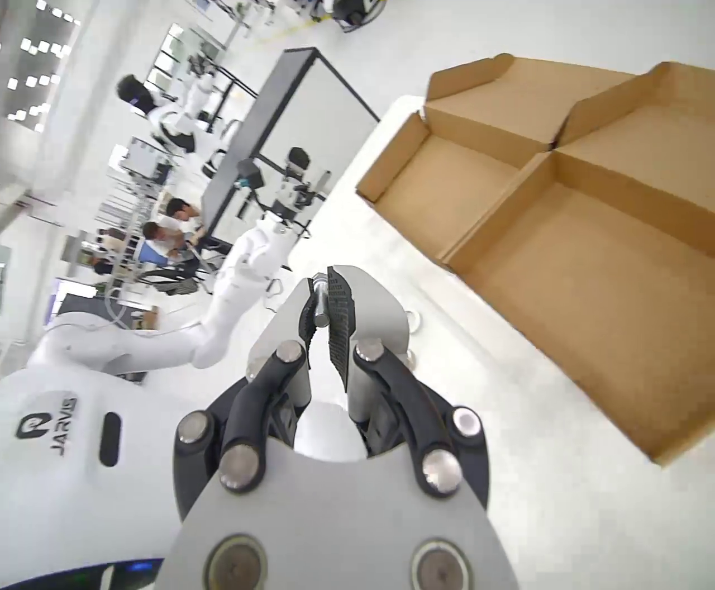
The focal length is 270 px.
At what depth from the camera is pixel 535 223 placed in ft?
1.297

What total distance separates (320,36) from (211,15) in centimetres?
199.4

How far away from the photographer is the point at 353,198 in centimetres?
74.3

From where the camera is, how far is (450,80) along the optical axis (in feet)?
1.807

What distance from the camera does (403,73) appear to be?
78.22 inches

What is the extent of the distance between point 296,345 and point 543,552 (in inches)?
17.00

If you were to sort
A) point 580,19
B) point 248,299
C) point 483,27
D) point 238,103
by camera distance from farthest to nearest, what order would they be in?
1. point 238,103
2. point 483,27
3. point 580,19
4. point 248,299

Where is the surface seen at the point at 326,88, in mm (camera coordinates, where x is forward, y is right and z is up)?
(870, -58, 662)

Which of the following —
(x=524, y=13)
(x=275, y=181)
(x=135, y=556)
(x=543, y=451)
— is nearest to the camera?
(x=135, y=556)

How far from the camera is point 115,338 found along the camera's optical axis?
1.608 ft

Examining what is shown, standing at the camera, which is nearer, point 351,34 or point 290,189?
point 290,189

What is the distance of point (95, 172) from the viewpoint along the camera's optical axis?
14.333 ft

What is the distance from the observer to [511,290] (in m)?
0.392

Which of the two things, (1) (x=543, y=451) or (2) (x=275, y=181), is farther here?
(2) (x=275, y=181)

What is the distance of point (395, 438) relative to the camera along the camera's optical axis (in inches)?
2.85

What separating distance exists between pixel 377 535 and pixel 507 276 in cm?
43.6

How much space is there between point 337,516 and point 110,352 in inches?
23.60

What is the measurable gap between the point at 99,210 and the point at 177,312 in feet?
9.676

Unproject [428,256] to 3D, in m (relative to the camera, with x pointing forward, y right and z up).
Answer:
(0.463, 0.146, 0.052)

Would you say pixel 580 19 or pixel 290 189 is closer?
pixel 290 189

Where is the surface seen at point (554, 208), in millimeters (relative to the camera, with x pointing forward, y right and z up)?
(381, 317, 118)

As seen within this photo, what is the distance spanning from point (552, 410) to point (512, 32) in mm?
2052

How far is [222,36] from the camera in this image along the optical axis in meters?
4.030
